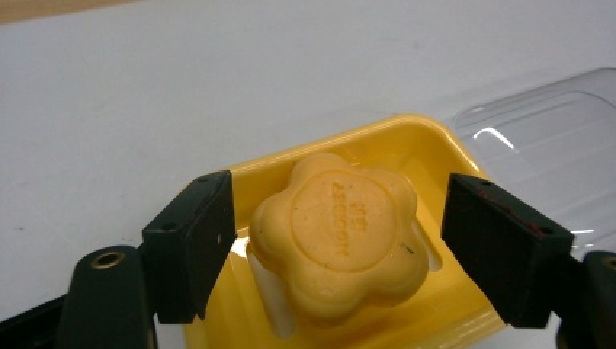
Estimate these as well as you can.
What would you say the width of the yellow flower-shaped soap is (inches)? 2.3 inches
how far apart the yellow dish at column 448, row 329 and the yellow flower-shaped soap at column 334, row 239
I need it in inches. 1.8 inches
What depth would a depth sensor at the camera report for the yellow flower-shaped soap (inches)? 4.1 inches
